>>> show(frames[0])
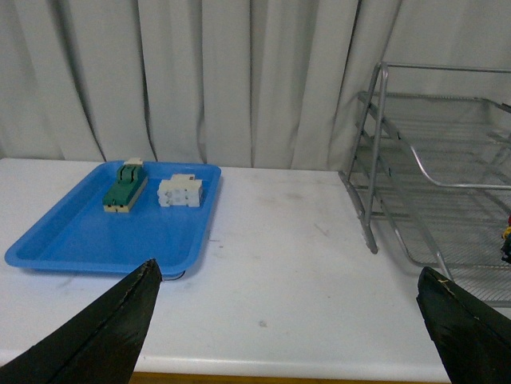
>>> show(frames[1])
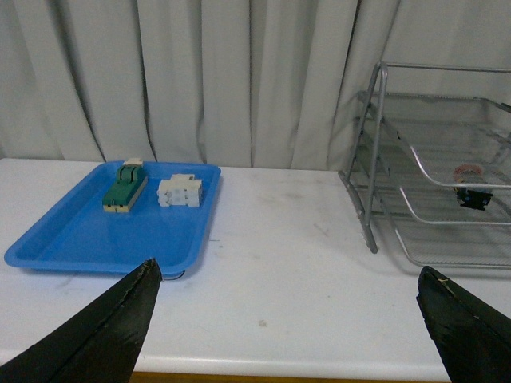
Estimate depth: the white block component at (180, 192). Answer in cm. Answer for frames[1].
Looks like 57.2 cm.
